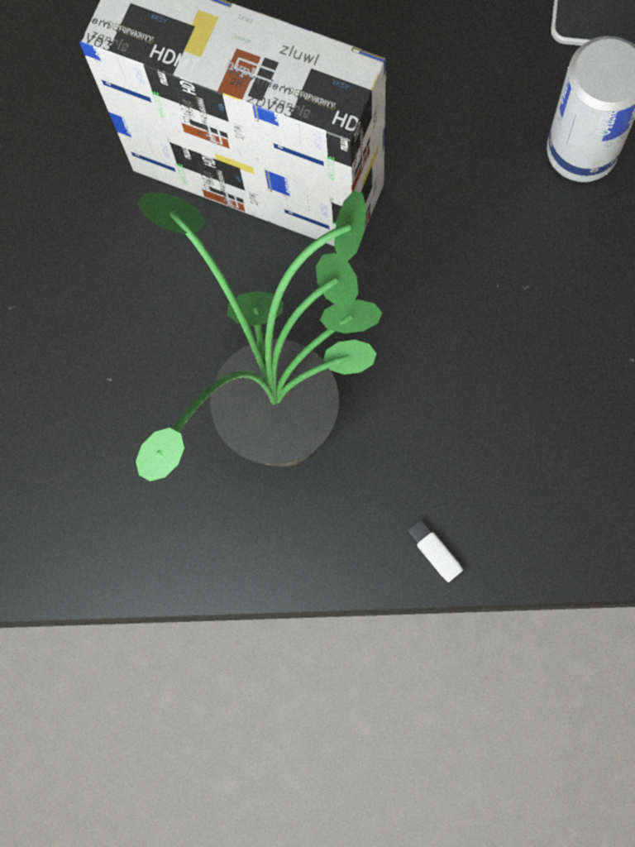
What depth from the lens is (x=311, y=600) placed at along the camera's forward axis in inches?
41.23

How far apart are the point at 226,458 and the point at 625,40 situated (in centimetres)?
39.4

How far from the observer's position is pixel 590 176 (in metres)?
1.090

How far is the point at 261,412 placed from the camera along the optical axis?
3.272ft

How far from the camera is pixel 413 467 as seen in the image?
1.064 m

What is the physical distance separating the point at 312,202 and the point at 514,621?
992 millimetres

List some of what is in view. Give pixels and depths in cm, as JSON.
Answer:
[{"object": "can", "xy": [594, 109], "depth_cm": 98.0}, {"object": "box", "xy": [241, 107], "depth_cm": 91.1}]

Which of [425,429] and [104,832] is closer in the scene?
[425,429]

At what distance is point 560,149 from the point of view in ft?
3.500

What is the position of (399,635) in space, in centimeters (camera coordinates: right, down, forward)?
(10.4, 26.9, 189.8)

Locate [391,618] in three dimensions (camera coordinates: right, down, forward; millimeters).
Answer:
(94, 248, 1903)

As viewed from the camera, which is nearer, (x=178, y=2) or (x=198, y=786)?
(x=178, y=2)

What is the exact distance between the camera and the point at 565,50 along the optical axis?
1126 mm

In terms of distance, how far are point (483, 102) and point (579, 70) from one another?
5.87 inches

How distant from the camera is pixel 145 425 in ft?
3.536

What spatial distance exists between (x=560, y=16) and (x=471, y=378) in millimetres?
286

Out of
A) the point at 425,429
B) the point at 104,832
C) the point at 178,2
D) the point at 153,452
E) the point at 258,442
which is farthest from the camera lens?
the point at 104,832

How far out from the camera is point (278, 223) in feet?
3.616
